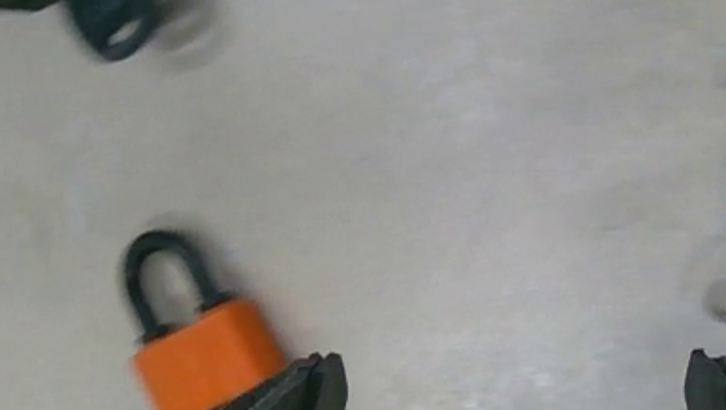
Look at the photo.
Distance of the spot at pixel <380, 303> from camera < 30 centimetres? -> yep
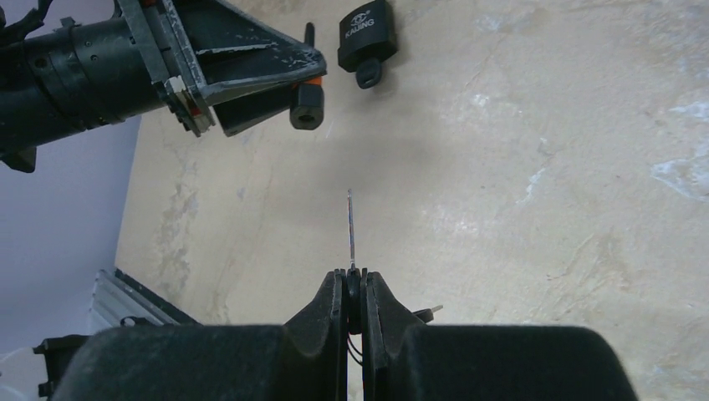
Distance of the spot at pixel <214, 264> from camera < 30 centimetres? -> nope
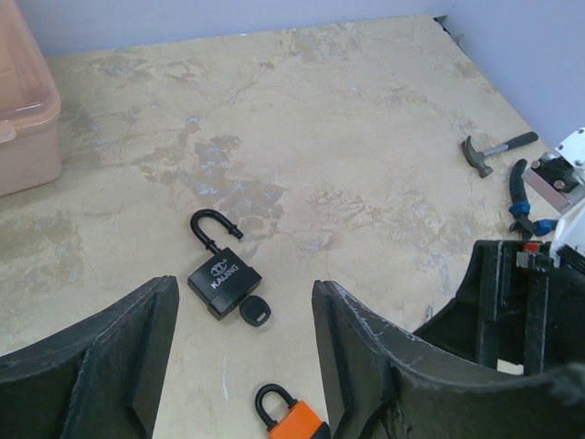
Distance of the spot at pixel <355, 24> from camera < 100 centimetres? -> yep
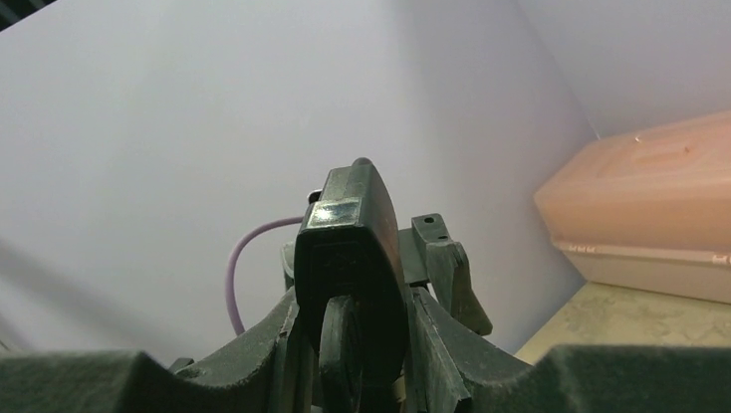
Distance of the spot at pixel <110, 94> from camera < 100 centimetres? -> yep
